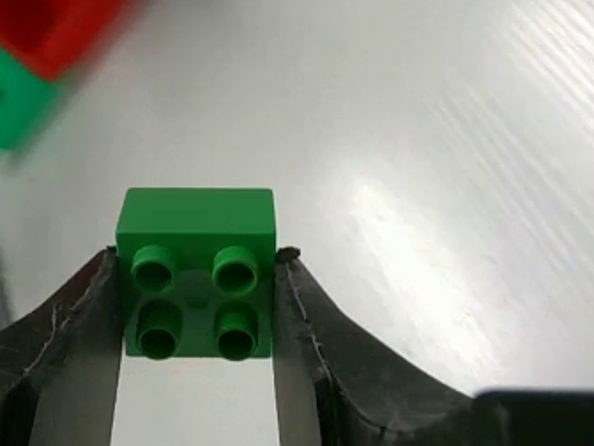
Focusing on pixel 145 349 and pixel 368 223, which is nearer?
pixel 145 349

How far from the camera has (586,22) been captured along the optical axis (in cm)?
34.9

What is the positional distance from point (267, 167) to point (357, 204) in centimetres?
7.5

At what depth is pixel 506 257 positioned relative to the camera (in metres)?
0.359

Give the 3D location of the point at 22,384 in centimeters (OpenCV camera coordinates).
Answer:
(-3.2, 1.9, 7.8)

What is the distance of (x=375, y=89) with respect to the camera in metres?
0.416

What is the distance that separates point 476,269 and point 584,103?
96mm

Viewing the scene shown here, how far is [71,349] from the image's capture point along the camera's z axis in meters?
0.094

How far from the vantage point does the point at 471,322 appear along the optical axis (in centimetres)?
36.6

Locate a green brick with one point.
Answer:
(197,266)

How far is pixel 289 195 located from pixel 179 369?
146mm

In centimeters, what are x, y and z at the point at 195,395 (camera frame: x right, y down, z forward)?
(-6.9, 11.6, 47.2)

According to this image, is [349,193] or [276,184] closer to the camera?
[349,193]

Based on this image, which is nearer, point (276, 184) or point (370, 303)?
point (370, 303)

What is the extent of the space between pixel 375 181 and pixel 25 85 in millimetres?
347

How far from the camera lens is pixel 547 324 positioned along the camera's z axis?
344mm

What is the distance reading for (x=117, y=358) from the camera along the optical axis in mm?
130

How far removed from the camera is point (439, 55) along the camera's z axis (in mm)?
395
